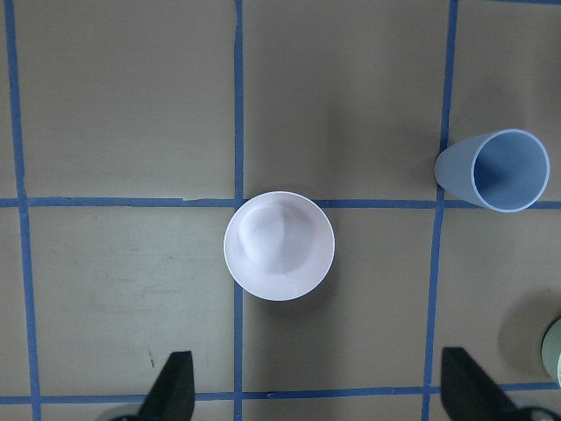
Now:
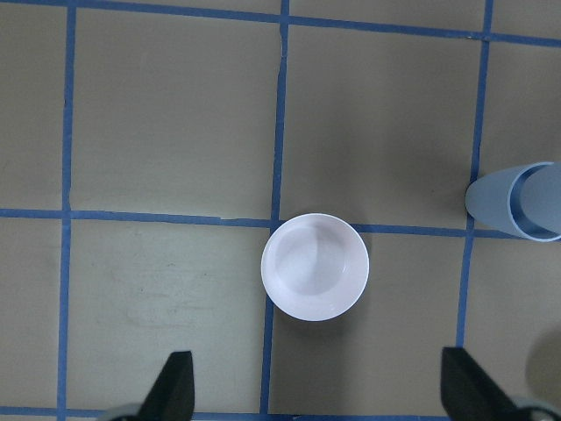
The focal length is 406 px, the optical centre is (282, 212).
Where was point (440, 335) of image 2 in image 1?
[412, 308]
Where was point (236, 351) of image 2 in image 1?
[207, 332]
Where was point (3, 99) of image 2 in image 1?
out of view
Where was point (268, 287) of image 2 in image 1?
[233, 268]
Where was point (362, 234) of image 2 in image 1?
[328, 210]
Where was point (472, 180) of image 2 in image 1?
[441, 149]
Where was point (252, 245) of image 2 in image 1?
[217, 225]
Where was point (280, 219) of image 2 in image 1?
[244, 198]
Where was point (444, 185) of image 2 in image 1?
[413, 156]
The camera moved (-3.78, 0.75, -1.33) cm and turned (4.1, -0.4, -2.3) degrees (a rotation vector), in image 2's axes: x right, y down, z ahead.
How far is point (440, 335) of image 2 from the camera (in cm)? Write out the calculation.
Same point in image 1: (412, 308)
Lens distortion: small
Without the rotation = (412, 308) rotated by (-4.1, 0.4, 2.3) degrees = (413, 345)
Shift in x = 413 - 440 = -27 px
Pixels from centre = 413 - 282 = 131 px
Depth = (focal length * move right - pixels from centre * move ahead) / shift = (406 * (-3.78) - 131 * (-1.33)) / (-27) = (-1534.68 - (-174.23)) / (-27) = -1360.45 / (-27) = 50.4 cm
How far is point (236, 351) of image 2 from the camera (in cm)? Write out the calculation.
Same point in image 1: (207, 332)
Lens distortion: small
Without the rotation = (207, 332) rotated by (-4.1, 0.4, 2.3) degrees = (203, 361)
Shift in x = 203 - 236 = -33 px
Pixels from centre = 203 - 282 = -79 px
Depth = (focal length * move right - pixels from centre * move ahead) / shift = (406 * (-3.78) - (-79) * (-1.33)) / (-33) = (-1534.68 - 105.07) / (-33) = -1639.75 / (-33) = 49.7 cm
